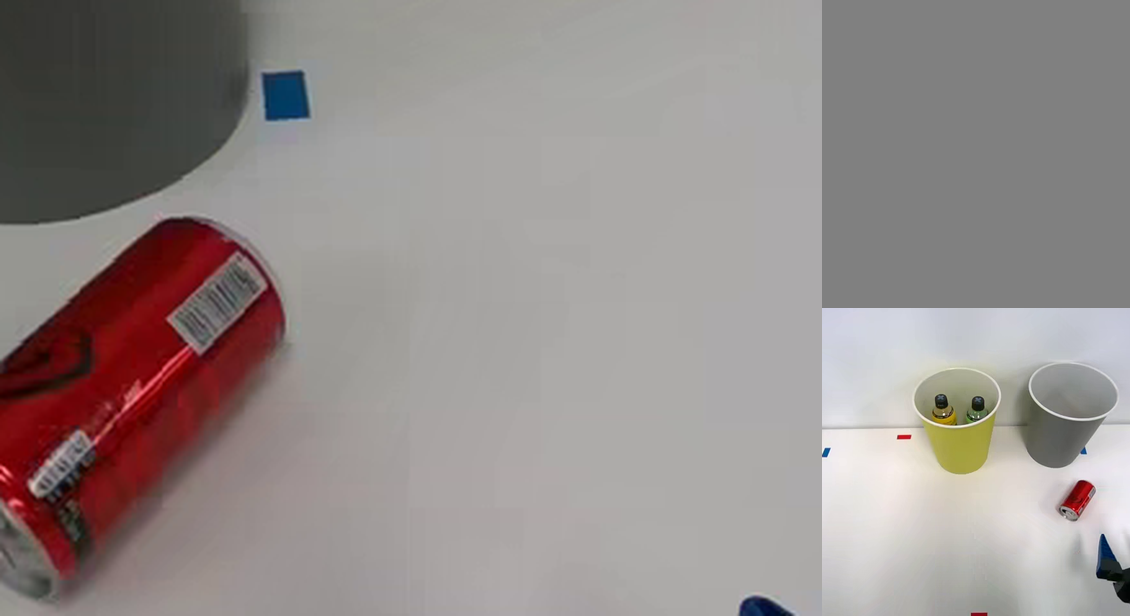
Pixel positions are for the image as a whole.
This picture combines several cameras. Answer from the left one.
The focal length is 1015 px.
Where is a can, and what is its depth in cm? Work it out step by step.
Location: (98, 403)
Edge pixels: (37, 333), (171, 468)
Span in the image = √((171 − 37)² + (468 − 333)²) = 190 px
Real span ≈ 4.9 cm
Distance = focal length × real span ÷ span in the image = 1015 × 4.9 ÷ 190 = 26.2 cm
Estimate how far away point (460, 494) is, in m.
0.283
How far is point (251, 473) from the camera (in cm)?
29.0
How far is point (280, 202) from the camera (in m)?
0.378
